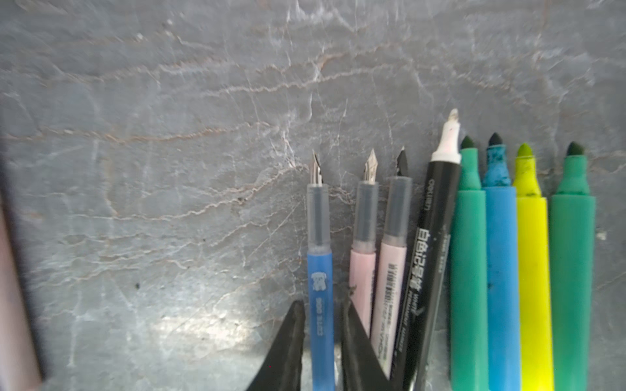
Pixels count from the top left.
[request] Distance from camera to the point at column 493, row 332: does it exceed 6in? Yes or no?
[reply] No.
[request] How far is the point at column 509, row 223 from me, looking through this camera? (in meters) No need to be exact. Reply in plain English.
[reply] Along the camera's viewing axis, the point at column 509, row 223 is 0.10m out.
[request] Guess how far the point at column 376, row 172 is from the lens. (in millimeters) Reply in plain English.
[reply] Seen from the camera, the point at column 376, row 172 lies at a depth of 114mm.
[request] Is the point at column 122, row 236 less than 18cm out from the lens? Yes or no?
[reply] Yes.
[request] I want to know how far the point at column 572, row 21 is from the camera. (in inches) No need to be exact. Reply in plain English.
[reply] The camera is separated from the point at column 572, row 21 by 5in.
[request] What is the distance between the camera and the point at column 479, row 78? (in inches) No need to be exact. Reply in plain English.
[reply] The point at column 479, row 78 sits 5in from the camera.
